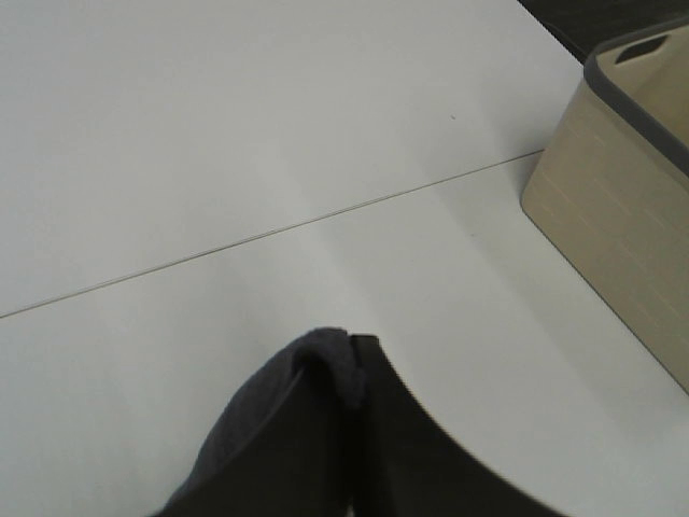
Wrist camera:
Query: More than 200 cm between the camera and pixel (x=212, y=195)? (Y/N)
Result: N
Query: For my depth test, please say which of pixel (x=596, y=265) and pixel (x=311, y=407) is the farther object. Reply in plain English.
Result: Seen from the camera, of pixel (x=596, y=265) and pixel (x=311, y=407) the further one is pixel (x=596, y=265).
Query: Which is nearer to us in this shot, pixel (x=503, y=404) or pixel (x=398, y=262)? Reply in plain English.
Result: The nearer to the camera, of pixel (x=503, y=404) and pixel (x=398, y=262), is pixel (x=503, y=404).
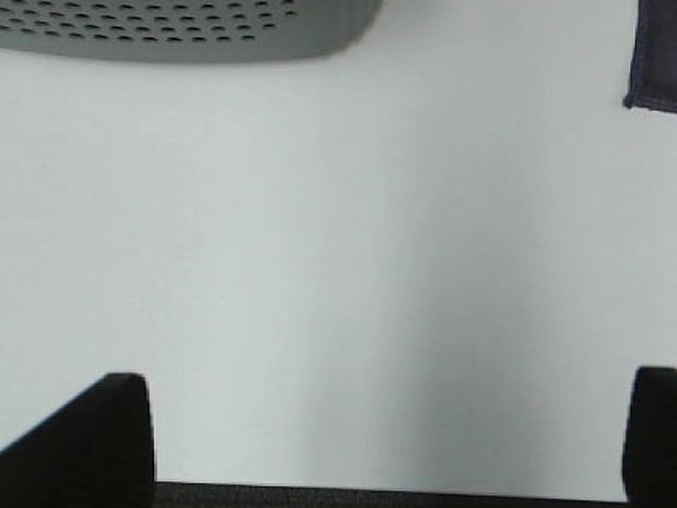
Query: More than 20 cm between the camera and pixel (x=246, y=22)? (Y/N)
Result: Y
